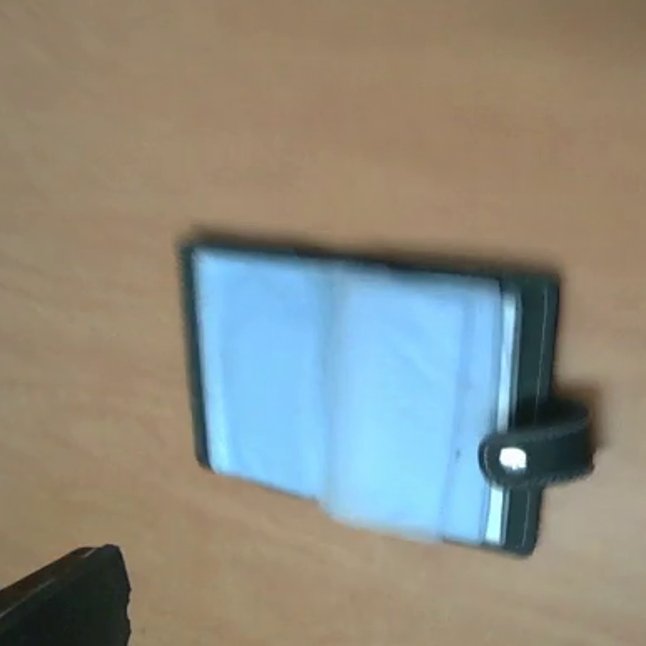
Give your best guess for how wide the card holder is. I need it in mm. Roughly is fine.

~103 mm.

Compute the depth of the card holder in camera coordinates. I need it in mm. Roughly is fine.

~242 mm.

